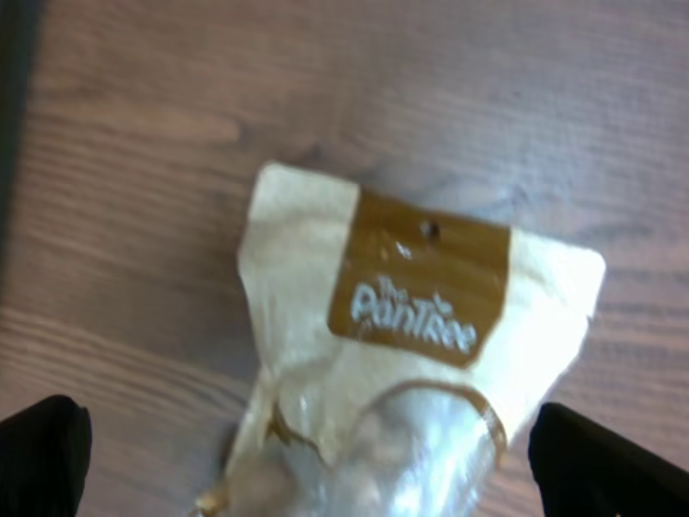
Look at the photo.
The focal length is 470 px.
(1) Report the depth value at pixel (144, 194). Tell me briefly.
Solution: From where the picture was taken, pixel (144, 194) is about 8.8 inches away.
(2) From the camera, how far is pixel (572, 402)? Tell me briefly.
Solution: Pixel (572, 402) is at a depth of 8.7 inches.
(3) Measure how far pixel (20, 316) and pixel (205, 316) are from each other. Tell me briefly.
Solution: The Euclidean distance from pixel (20, 316) to pixel (205, 316) measures 4.1 inches.
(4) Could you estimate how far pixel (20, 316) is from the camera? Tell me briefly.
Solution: In this image, the depth of pixel (20, 316) is roughly 9.2 inches.
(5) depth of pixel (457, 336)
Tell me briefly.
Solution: Relative to the camera, pixel (457, 336) sits at a depth of 7.6 inches.
